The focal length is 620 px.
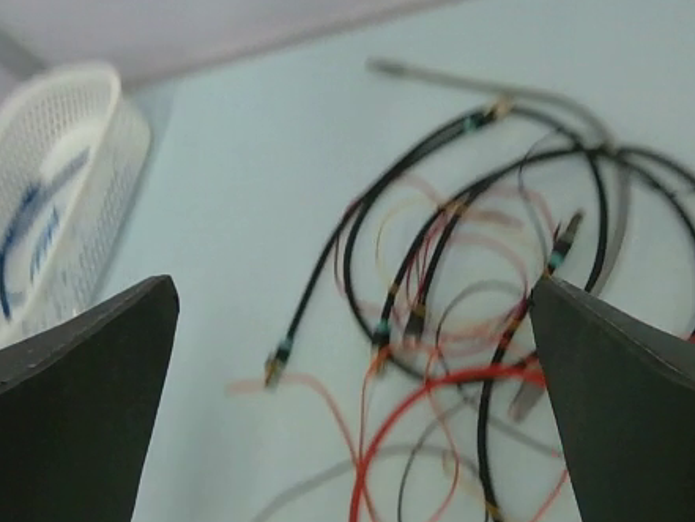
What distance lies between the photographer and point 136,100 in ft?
2.644

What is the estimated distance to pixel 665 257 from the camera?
41.7 cm

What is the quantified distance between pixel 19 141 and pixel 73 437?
32.61 inches

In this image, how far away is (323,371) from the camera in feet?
1.677

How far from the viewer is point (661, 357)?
0.306 ft

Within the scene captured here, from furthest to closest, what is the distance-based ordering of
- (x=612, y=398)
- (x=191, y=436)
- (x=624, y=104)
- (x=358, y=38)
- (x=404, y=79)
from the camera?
(x=358, y=38), (x=404, y=79), (x=191, y=436), (x=624, y=104), (x=612, y=398)

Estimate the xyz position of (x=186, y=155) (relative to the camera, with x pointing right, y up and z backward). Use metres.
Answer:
(-0.186, 0.123, -0.709)

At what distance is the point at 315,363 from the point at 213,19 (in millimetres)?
442

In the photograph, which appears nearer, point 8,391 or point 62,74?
point 8,391

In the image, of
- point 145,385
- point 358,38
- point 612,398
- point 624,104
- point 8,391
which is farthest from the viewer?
point 358,38

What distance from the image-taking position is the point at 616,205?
0.446 meters

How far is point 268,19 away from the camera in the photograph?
2.314ft

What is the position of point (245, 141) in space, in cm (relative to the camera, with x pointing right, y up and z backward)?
(-11.2, 13.2, -67.1)

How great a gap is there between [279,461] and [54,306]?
0.300 metres

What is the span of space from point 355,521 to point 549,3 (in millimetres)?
470

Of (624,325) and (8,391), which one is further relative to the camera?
(624,325)

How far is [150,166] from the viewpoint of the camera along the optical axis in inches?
28.89

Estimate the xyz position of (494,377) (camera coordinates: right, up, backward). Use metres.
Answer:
(0.103, -0.081, -0.437)

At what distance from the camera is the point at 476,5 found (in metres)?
0.590

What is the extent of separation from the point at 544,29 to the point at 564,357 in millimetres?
490

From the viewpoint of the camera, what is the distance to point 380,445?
464 mm

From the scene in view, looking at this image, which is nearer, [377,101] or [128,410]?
[128,410]

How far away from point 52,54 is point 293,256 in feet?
1.668
